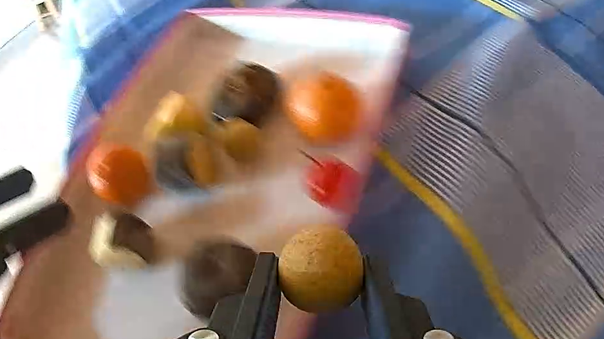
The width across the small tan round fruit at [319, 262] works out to 1.0 inches.
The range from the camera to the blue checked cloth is 7.5 inches.
